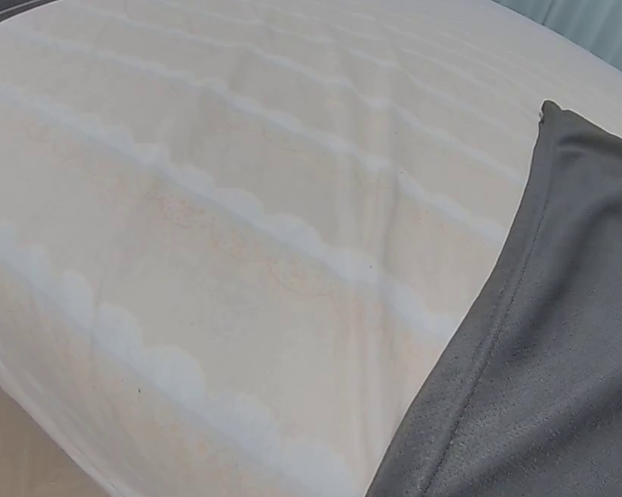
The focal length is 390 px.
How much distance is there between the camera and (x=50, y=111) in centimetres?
22.1

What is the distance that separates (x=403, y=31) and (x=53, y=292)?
0.466 m

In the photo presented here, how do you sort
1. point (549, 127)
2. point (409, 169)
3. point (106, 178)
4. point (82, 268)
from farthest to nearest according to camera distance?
point (549, 127)
point (409, 169)
point (106, 178)
point (82, 268)

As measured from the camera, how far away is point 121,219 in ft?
0.537

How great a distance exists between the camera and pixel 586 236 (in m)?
0.199

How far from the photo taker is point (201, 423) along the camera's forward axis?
0.115m

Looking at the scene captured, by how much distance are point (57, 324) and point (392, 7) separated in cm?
61.9

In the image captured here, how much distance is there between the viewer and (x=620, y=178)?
10.30 inches

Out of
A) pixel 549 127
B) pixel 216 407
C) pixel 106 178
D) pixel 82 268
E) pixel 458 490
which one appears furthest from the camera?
pixel 549 127

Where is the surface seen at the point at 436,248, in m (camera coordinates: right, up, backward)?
(0.057, 0.001, -0.177)

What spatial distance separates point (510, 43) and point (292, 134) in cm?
57.3

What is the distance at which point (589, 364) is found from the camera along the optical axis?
13.3cm

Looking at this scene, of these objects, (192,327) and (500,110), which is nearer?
(192,327)

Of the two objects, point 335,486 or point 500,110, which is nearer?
point 335,486

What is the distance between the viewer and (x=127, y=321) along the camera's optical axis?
0.440ft

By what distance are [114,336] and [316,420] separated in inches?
3.08

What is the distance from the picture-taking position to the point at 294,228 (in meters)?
0.171

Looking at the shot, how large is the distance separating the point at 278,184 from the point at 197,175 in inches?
1.51

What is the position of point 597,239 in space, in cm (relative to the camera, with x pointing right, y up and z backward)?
(16.7, 1.4, -20.0)

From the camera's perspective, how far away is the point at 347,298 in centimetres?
14.8

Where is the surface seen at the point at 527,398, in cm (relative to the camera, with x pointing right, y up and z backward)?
(7.8, -5.1, -12.0)

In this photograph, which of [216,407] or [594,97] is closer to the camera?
[216,407]

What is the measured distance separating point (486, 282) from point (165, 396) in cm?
14.0
